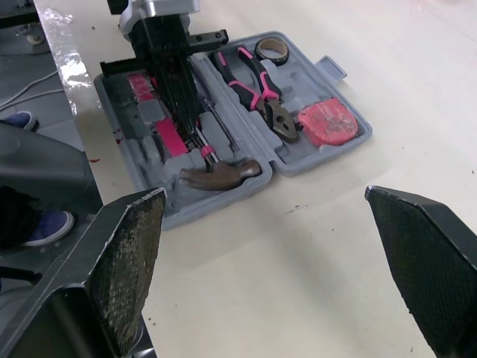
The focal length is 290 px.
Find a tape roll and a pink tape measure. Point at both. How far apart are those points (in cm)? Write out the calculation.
Tape roll: at (272, 48), depth ≈ 37.1 cm
Pink tape measure: at (326, 123), depth ≈ 30.6 cm
Gap in the image plane ≈ 12.0 cm
Depth gap = 37.1 − 30.6 = 6.5 cm
Straight-line distance = √(gap in the image plane² + depth gap²) = √(12.0² + 6.5²) = 13.6 cm
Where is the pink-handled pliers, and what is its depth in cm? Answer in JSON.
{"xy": [270, 89], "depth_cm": 32.3}
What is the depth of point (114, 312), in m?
0.062
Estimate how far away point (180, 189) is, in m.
0.264
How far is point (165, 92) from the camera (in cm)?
28.4
